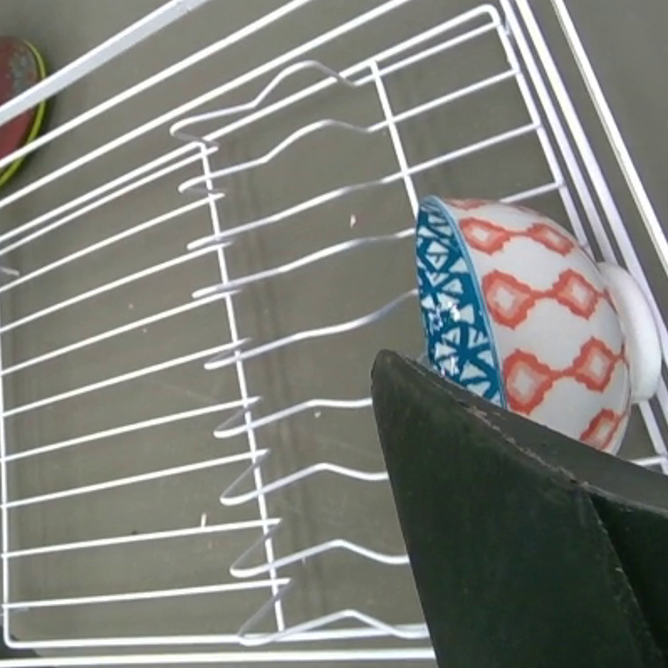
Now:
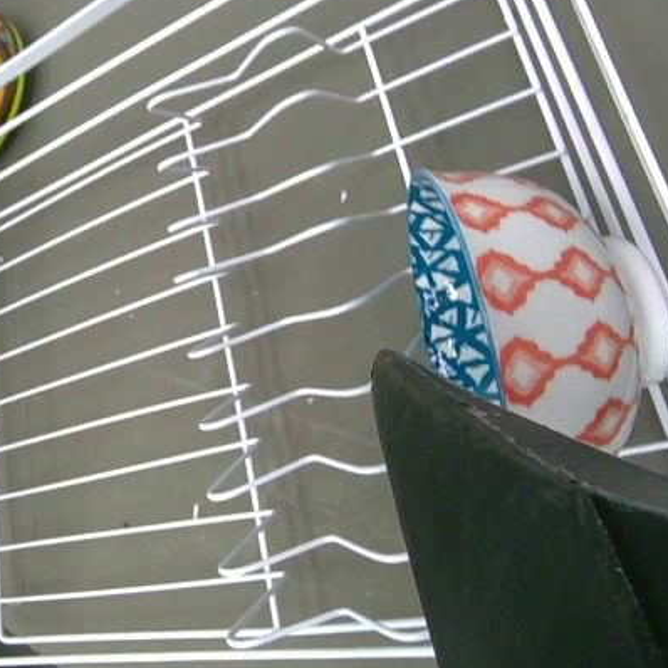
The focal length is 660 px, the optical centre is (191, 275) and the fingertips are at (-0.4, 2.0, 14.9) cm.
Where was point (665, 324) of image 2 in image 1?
[654, 344]
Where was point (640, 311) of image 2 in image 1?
[630, 330]
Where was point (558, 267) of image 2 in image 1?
[556, 288]
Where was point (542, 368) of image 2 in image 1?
[541, 379]
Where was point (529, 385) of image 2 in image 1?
[529, 394]
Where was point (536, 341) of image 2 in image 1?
[535, 354]
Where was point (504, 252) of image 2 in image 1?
[507, 272]
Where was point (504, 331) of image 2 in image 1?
[506, 344]
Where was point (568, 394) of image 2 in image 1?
[564, 404]
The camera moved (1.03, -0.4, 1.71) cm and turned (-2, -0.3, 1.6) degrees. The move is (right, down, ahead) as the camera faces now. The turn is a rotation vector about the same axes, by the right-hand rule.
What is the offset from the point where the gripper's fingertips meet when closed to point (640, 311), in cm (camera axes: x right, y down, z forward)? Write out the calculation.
In image 1: (630, 330)
Lens distortion: small
With the camera's turn undone = (630, 330) rotated by (2, 0.3, -1.6) degrees = (635, 295)
Shift in y = 295 - 311 = -16 px
Pixels from centre = 295 - 275 = 20 px
Depth = (focal length · move down - pixels from centre · move ahead) / shift = (660 · (-0.4) - 20 · 1.71) / (-16) = (-264 - 34.2) / (-16) = -298.2 / (-16) = 18.6 cm
Right of the camera = (x - centre x) · depth / focal length = (640 - 191) · 18.6 / 660 = 12.7 cm
Down from the camera = (y - centre y) · depth / focal length = (311 - 275) · 18.6 / 660 = 1.0 cm
Offset = (right, down, depth) - fingertips = (12.7, 1.0, 18.6) - (-0.4, 2.0, 14.9) = (13.1, -1.0, 3.7) cm
Between the fingers? no
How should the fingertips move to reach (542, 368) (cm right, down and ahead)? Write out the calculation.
In image 1: (541, 379)
Lens distortion: small
With the camera's turn undone = (541, 379) rotated by (2, 0.3, -1.6) degrees = (546, 346)
Shift in y = 346 - 368 = -22 px
Pixels from centre = 346 - 275 = 71 px
Depth = (focal length · move down - pixels from centre · move ahead) / shift = (660 · (-0.4) - 71 · 1.71) / (-22) = (-264 - 121.41) / (-22) = -385.41 / (-22) = 17.5 cm
Right of the camera = (x - centre x) · depth / focal length = (542 - 191) · 17.5 / 660 = 9.3 cm
Down from the camera = (y - centre y) · depth / focal length = (368 - 275) · 17.5 / 660 = 2.5 cm
Offset = (right, down, depth) - fingertips = (9.3, 2.5, 17.5) - (-0.4, 2.0, 14.9) = (9.7, 0.5, 2.6) cm
Between the fingers? no
